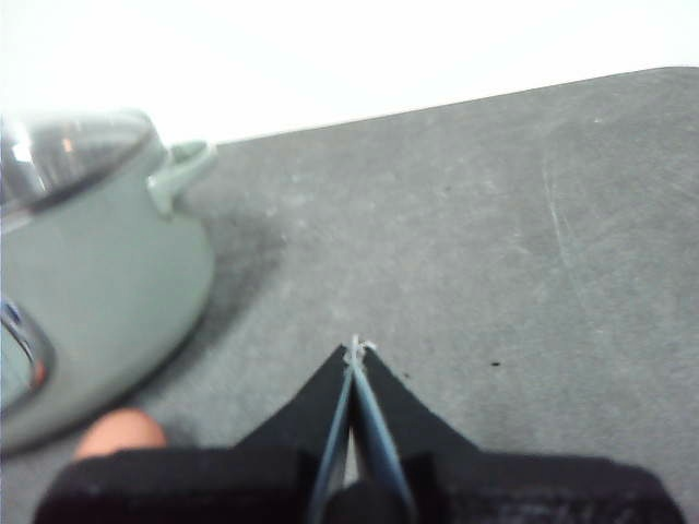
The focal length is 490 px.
The segment joining the egg @ x=121, y=433 and the pot @ x=99, y=274 has a length of 87 mm.
Looking at the pot @ x=99, y=274 and the spot at pixel x=507, y=154, what sits nearer the lens is the pot @ x=99, y=274.
A string stretched from the spot at pixel x=470, y=395 to the spot at pixel x=667, y=230 would measure 211 mm.
The egg @ x=121, y=433 has a depth from the camera of 247 mm.
